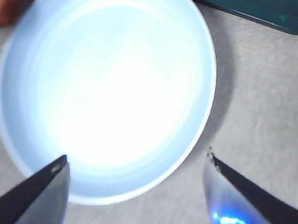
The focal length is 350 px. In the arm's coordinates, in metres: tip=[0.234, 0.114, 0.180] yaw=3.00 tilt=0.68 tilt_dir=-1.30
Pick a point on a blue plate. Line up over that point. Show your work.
Blue plate: pixel (108, 80)
Where the gripper would land: (202, 183)
Gap right in the picture ≈ -0.080 m
Gap up in the picture ≈ 0.089 m
Picture right, in the arm's axes = (cos(yaw), sin(yaw)) = (cos(3.00), sin(3.00)) = (-0.990, 0.141)
Picture up, in the arm's axes = (-sin(yaw), cos(yaw)) = (-0.141, -0.990)
Move = gap right × picture right + gap up × picture up = -0.080 × (-0.990, 0.141) + 0.089 × (-0.141, -0.990) = (0.067, -0.099) m
New position = tip + move = (0.234, 0.114) + (0.067, -0.099) = (0.301, 0.015) m
Distance to move = √(0.067² + (-0.099)²) = 0.120 m
Already lined up (within 0.02 m)? 0.120 ≥ 0.02, so no
